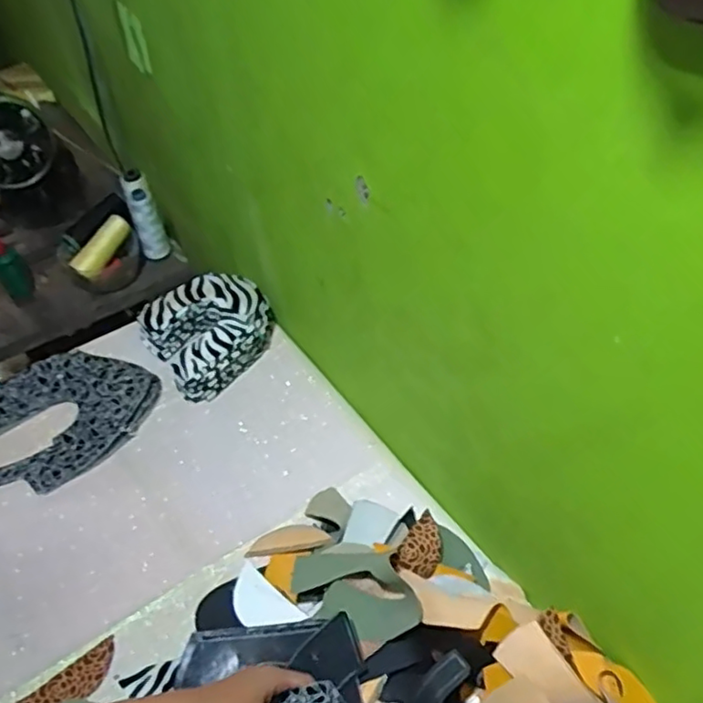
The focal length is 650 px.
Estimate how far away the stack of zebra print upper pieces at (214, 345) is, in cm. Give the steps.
Opposite edges: (159, 359), (259, 288)
Actual size: about 17.4 cm
Apparent size = sqrt((259 - 159)^2 + (359 - 288)^2) = 123 px
Distance = focal length * actual size / apparent size = 650 * 17.4 / 123 = 92.0 cm
